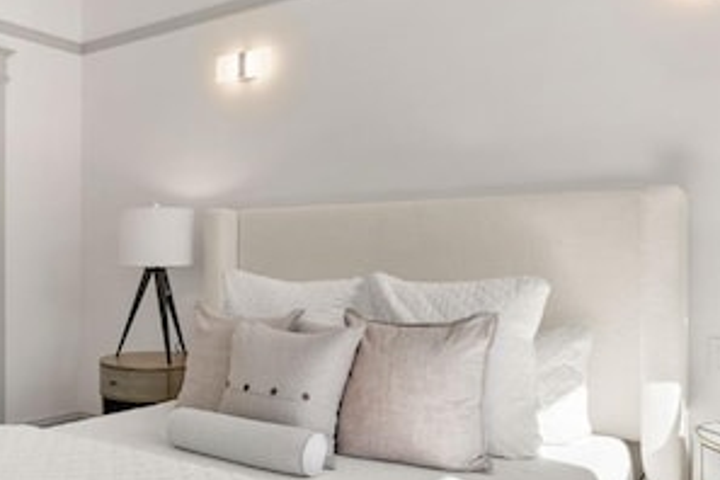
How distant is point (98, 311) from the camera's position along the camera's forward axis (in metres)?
4.09

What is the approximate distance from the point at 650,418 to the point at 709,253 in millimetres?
556

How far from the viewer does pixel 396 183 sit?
3233mm

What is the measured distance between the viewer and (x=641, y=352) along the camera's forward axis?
2.62 m

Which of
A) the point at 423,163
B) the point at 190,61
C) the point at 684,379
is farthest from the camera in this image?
the point at 190,61

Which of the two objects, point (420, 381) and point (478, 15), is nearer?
point (420, 381)

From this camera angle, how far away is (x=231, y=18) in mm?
3653

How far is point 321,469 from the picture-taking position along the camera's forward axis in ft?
6.56

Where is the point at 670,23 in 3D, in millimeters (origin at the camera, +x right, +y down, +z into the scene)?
(976, -708, 2772)

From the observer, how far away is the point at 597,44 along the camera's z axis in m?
2.88

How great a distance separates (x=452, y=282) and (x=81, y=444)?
1424 mm

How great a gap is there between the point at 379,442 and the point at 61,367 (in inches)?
102

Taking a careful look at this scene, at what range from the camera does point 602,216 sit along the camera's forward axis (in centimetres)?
268

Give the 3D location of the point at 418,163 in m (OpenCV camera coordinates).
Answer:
(0.21, -0.31, 3.19)

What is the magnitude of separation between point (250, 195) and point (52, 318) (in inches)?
55.7

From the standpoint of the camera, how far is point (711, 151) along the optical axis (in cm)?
270

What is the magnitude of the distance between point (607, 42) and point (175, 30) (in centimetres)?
206

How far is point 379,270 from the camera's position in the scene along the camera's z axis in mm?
3047

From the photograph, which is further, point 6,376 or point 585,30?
point 6,376

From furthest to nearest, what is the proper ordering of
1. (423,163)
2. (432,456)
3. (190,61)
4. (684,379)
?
(190,61), (423,163), (684,379), (432,456)

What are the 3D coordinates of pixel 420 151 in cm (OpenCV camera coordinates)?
(22, -36, 319)

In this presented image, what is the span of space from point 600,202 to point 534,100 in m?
0.50
